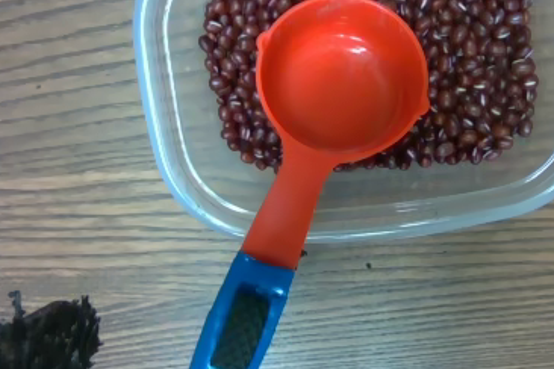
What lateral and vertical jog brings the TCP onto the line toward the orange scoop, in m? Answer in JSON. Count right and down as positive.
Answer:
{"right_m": 0.002, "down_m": -0.021}
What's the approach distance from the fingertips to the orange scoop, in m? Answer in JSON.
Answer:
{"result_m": 0.114}
